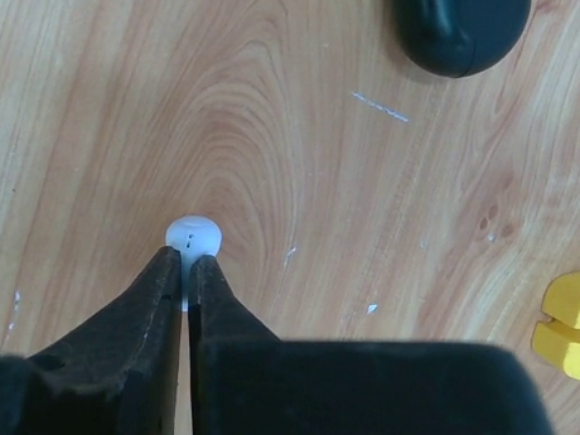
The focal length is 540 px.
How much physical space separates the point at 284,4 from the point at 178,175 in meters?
0.059

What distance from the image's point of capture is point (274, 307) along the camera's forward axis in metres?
0.185

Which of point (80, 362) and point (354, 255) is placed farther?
point (354, 255)

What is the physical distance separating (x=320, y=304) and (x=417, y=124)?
69mm

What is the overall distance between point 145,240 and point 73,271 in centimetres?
2.3

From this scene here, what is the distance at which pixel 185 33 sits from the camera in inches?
5.80

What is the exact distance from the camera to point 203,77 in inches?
6.02

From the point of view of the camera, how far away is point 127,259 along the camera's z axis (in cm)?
16.1

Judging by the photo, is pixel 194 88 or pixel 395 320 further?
pixel 395 320

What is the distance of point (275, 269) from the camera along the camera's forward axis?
0.593ft

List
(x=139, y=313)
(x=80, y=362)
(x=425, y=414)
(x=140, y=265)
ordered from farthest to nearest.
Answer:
(x=140, y=265) → (x=139, y=313) → (x=80, y=362) → (x=425, y=414)

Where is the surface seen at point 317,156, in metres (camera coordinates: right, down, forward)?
(0.008, -0.019, 0.174)

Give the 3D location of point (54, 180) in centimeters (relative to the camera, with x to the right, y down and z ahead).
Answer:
(-6.7, -1.0, 14.6)

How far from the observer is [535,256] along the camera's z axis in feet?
0.725

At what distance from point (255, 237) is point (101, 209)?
50mm

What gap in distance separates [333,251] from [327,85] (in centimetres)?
5.5

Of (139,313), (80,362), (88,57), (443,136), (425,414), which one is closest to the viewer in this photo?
(425,414)

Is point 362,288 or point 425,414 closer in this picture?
point 425,414

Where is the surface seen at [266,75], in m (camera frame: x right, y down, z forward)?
(-0.007, -0.042, 0.160)

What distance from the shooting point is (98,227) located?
0.507ft

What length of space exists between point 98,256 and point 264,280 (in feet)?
0.179

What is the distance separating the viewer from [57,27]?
0.440ft

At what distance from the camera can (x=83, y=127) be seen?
144mm
